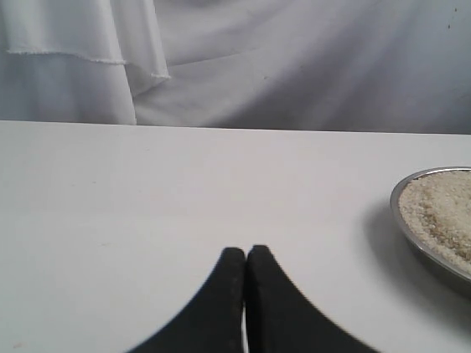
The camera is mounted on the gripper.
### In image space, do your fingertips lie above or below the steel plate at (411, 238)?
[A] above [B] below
[B] below

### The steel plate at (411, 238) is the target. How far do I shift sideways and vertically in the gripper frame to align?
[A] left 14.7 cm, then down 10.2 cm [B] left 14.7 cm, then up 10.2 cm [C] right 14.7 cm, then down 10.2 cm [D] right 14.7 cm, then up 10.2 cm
[C] right 14.7 cm, then down 10.2 cm

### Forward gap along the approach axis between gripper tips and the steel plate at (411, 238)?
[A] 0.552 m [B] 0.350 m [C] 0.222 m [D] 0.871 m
[C] 0.222 m

